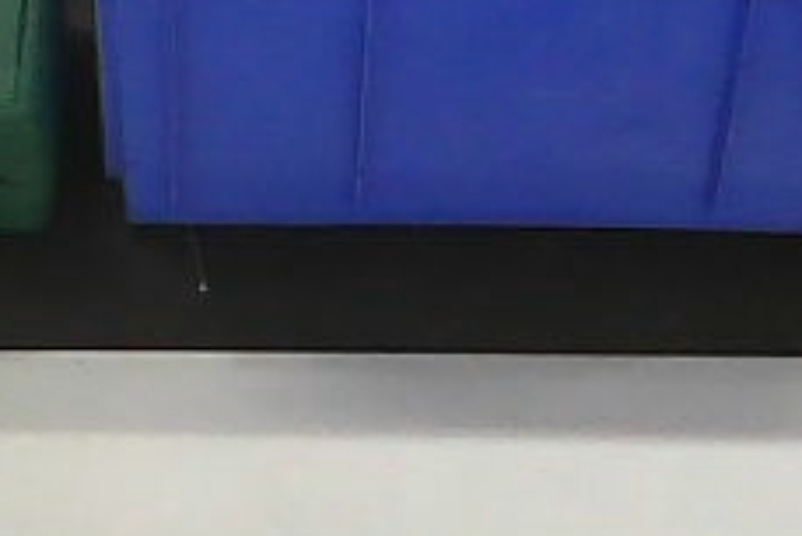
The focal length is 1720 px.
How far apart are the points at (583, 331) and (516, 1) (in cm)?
18.6
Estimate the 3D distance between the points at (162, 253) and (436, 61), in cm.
18.3
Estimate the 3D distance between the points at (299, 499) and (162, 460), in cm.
7.1
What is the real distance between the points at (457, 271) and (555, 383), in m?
0.078
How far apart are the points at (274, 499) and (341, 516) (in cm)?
3.3
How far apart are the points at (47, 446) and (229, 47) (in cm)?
22.2
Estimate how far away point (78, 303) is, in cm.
92.3
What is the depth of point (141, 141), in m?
0.925
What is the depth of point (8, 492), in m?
0.825
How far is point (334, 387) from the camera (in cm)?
89.6
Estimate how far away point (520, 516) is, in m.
0.813
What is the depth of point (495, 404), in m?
0.880
